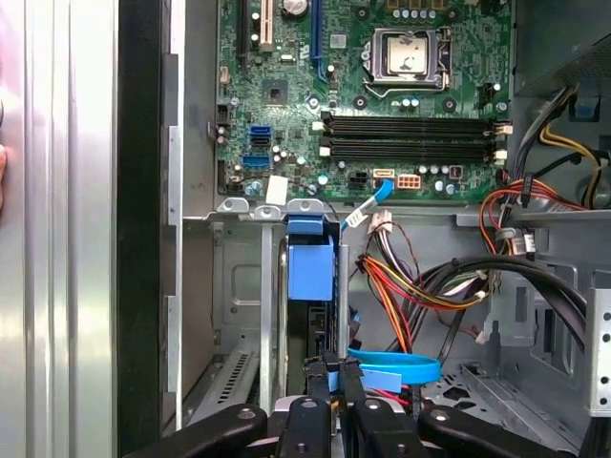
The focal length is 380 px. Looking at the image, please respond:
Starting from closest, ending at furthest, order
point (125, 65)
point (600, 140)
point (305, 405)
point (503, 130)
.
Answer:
point (305, 405), point (125, 65), point (503, 130), point (600, 140)

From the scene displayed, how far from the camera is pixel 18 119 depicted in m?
0.34

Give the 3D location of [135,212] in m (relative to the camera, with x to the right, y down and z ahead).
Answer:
(-0.074, -0.009, 0.164)

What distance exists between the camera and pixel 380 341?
336mm

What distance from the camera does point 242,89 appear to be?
0.32m

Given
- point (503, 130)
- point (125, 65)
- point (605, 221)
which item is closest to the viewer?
point (125, 65)

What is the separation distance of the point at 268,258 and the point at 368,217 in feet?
0.54

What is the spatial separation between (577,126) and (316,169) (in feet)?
0.76

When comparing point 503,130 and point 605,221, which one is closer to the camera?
point 605,221

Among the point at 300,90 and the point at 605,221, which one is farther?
the point at 300,90

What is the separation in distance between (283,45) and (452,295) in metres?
0.25

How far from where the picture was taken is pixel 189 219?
18.1 cm

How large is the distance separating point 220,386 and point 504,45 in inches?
13.90

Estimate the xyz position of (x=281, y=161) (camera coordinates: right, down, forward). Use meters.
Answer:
(-0.020, -0.061, 0.319)

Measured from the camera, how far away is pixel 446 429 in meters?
0.10

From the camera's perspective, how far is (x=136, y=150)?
16.4cm

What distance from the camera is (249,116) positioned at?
1.044 feet

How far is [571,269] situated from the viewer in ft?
0.78

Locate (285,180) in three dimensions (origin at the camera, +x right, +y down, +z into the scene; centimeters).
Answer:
(-1.4, -3.8, 27.3)

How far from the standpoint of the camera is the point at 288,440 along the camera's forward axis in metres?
0.09

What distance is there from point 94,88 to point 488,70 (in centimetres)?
34.6

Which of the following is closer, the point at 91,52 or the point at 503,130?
the point at 503,130

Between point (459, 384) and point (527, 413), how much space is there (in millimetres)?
56
